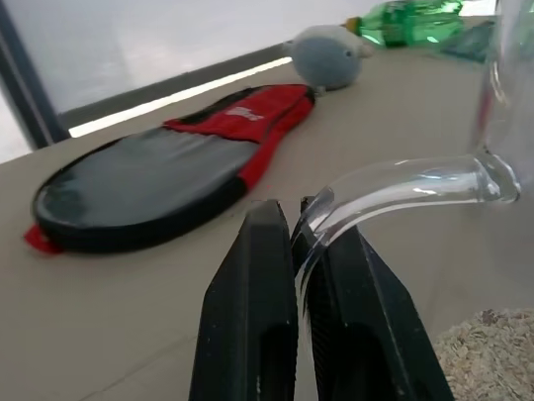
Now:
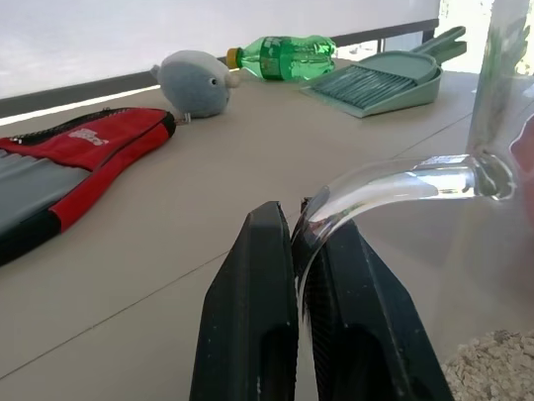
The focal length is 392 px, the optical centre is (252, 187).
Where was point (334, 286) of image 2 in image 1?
on the gripper
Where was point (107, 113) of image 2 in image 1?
[250, 91]
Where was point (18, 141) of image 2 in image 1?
[182, 121]
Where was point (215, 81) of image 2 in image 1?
[349, 53]
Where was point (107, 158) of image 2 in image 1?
[267, 131]
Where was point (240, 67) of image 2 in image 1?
[360, 36]
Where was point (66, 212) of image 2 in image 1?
[249, 178]
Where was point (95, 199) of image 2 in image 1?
[265, 167]
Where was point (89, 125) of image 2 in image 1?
[241, 103]
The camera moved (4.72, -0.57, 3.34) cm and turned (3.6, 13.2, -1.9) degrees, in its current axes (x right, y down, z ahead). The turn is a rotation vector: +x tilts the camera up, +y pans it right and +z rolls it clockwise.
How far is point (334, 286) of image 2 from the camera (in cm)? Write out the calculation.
Same point in image 1: it moves with the camera, so can't triangulate
Depth by eye ≈ 6.5 cm
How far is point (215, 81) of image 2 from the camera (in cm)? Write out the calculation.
Same point in image 1: (349, 53)
Lens distortion: small
With the camera's turn undone = (349, 53) rotated by (-3.6, -13.2, 1.9) degrees = (260, 85)
Parallax in x = 260 - 215 = 45 px
Pixels from centre = 260 - 252 = 8 px
Depth = (focal length × move right - pixels from centre × move ahead) / parallax = (392 × 4.72 - 8 × 3.34) / 45 = (1850.24 - 26.72) / 45 = 1823.52 / 45 = 40.5 cm
